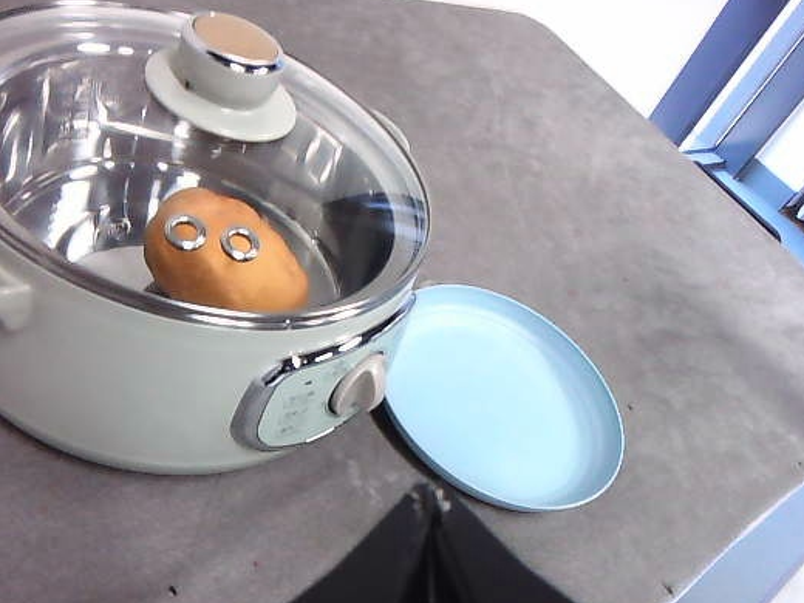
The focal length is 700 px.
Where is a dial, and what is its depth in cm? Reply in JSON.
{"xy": [359, 388], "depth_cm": 35.9}
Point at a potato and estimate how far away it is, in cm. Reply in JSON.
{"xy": [221, 252], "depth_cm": 35.5}
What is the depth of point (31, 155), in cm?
36.8
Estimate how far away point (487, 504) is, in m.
0.454
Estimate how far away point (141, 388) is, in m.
0.305
